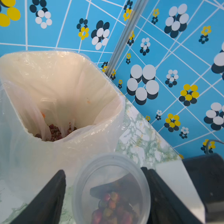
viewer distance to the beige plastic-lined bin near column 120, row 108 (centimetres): 26.9
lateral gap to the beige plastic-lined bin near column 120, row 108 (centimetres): right: 3.6
